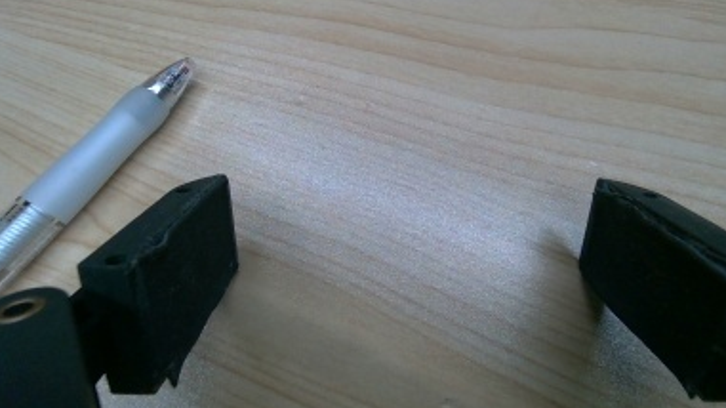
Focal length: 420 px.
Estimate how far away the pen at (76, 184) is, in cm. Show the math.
True size ≈ 1.1 cm
Endpoints: (55, 163), (90, 198)
Size in the image = sqrt((90 - 55)^2 + (198 - 163)^2) = 49 px
Depth = focal length * true size / size in the image = 420 * 1.1 / 49 = 9.4 cm
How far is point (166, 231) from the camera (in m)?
0.066
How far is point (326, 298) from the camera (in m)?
0.096
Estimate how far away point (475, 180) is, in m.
0.110
